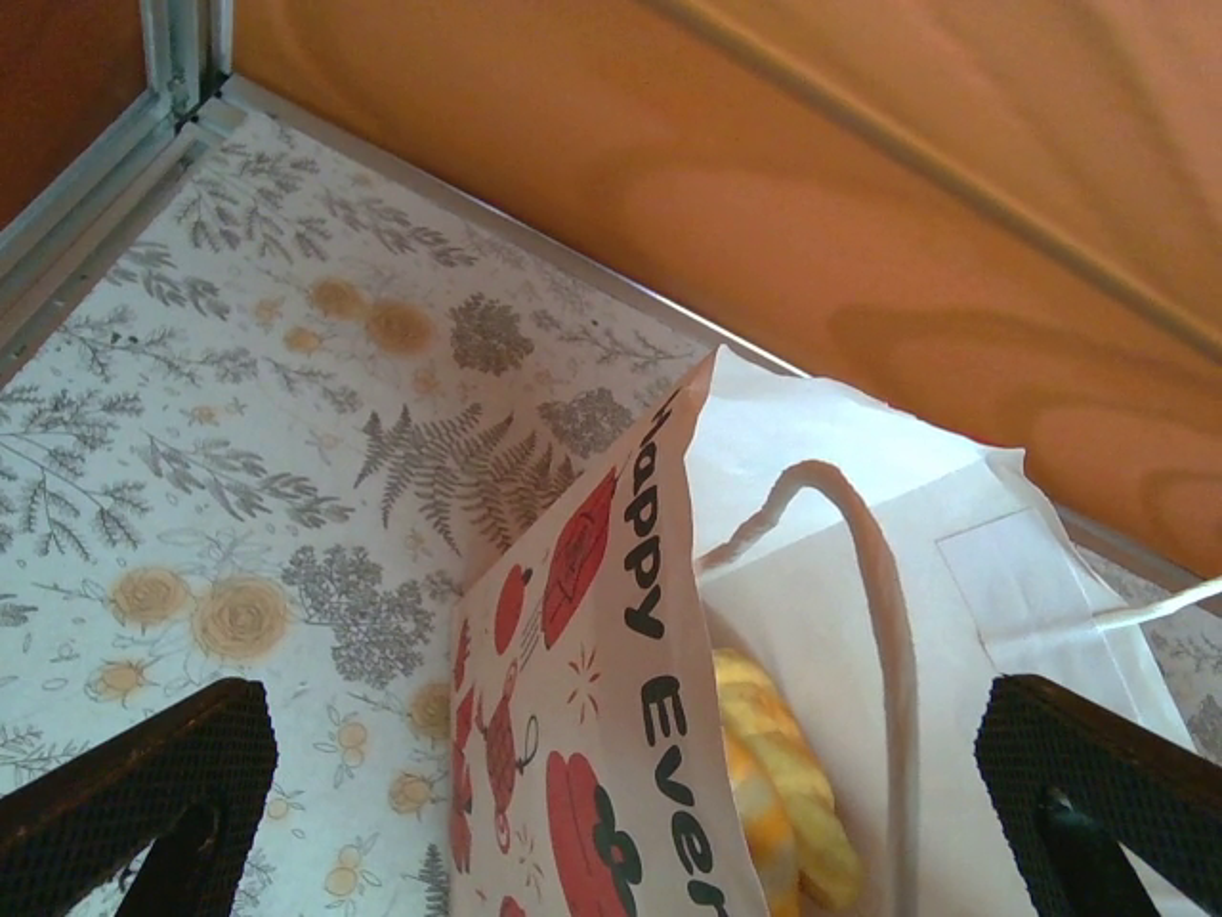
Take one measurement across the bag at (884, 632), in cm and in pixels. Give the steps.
Actual span ≈ 28.5 cm
Endpoints: (452, 634), (1134, 631)
Span in the image = √((1134 − 452)² + (634 − 631)²) = 682 px
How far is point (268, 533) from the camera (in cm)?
37.6
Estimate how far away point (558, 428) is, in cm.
48.1
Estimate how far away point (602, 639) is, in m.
0.191
